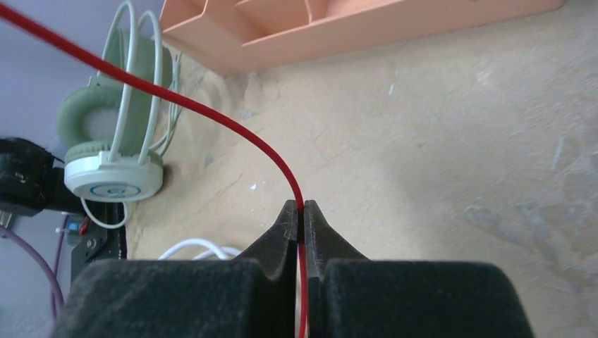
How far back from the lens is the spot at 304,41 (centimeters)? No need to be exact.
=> About 27 centimeters from the camera.
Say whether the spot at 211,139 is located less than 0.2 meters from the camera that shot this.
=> No
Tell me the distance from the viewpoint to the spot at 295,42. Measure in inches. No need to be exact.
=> Around 11 inches.
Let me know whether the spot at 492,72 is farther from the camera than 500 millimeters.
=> No
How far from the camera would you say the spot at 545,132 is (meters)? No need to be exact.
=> 0.17 meters, roughly.
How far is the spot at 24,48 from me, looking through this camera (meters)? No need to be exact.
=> Estimated at 0.54 meters.
